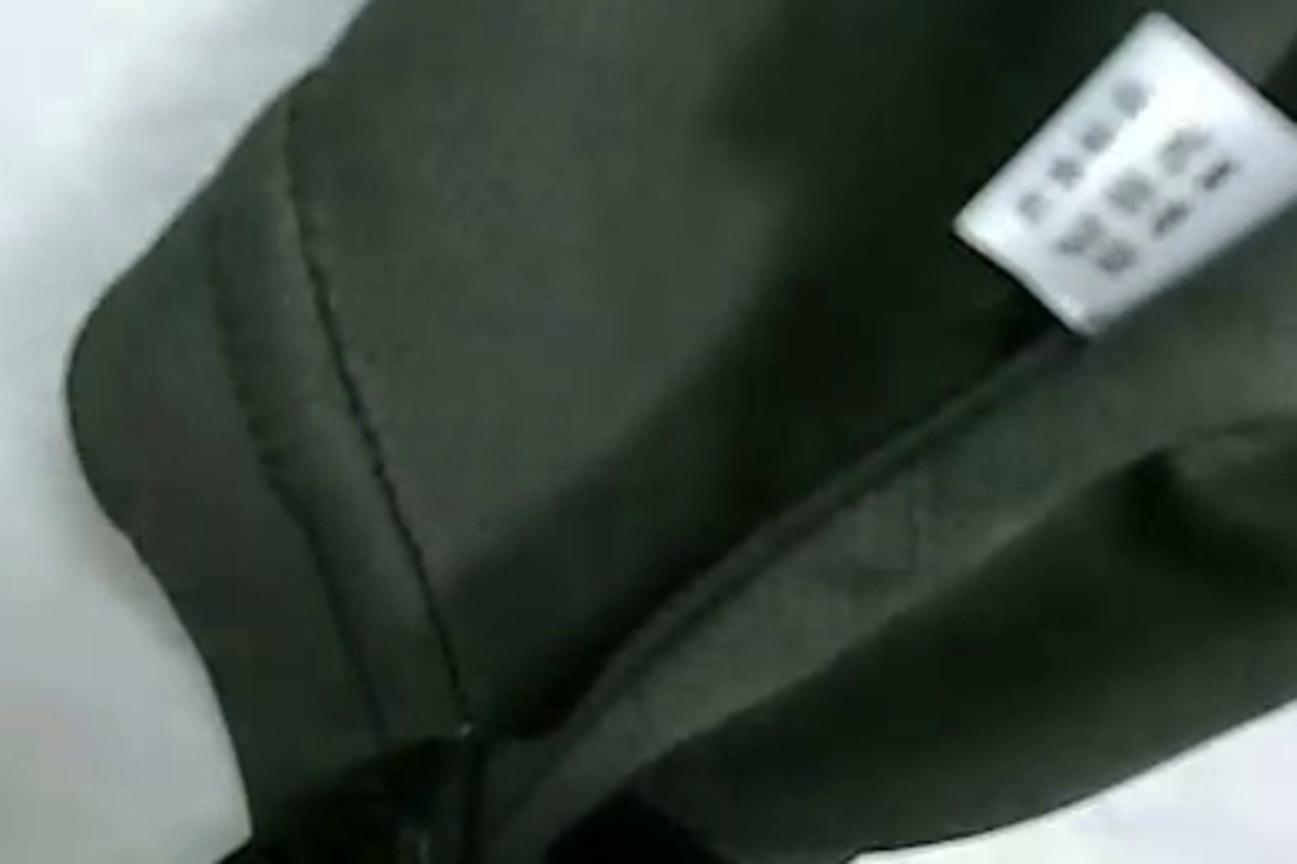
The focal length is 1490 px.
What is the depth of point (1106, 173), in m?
0.100
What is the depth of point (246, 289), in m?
0.102
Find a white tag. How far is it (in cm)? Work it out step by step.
Pixel: (1139, 177)
Edge pixels: (1059, 112), (1210, 256)
Size in the image = √((1210 − 1059)² + (256 − 112)²) = 209 px
True size ≈ 1.5 cm
Distance = focal length × true size ÷ size in the image = 1490 × 1.5 ÷ 209 = 10.7 cm
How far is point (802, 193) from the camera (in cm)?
10.3
